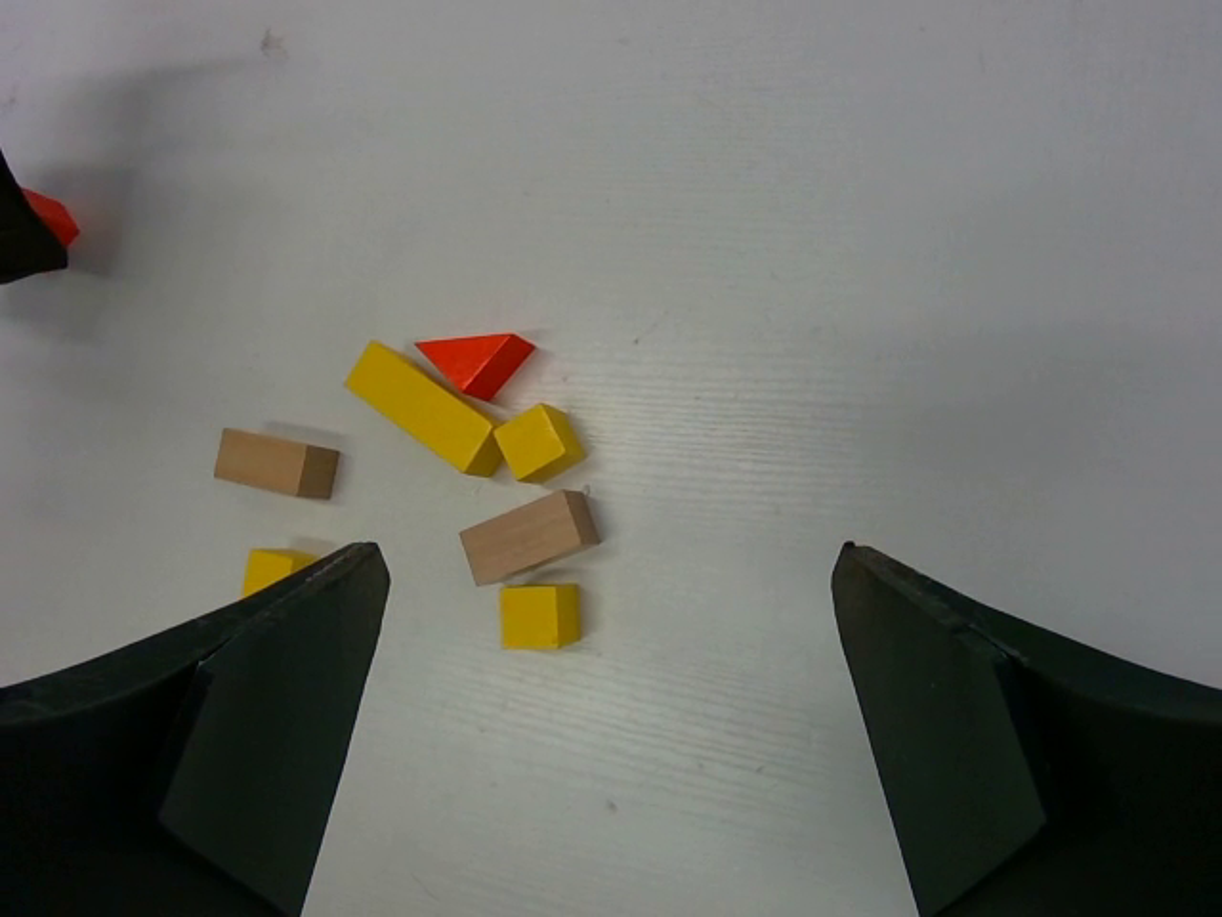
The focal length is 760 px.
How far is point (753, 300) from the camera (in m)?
0.31
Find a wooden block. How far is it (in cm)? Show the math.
Location: (545, 530)
Edge pixels: (468, 558), (588, 513)
Size in the image = √((588 − 468)² + (558 − 513)²) = 128 px
Actual size ≈ 5.3 cm
Distance from the camera = focal length × actual size ÷ size in the image = 760 × 5.3 ÷ 128 = 31.5 cm
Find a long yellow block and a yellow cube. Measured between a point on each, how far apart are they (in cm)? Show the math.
Long yellow block: pixel (384, 377), depth ≈ 33.3 cm
Yellow cube: pixel (541, 616), depth ≈ 29.9 cm
Difference in the image plane ≈ 12.2 cm
Depth difference = 33.3 − 29.9 = 3.4 cm
Distance = √(difference in the image plane² + depth difference²) = √(12.2² + 3.4²) = 12.7 cm
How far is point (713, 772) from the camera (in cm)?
29.7
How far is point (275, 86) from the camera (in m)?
0.40
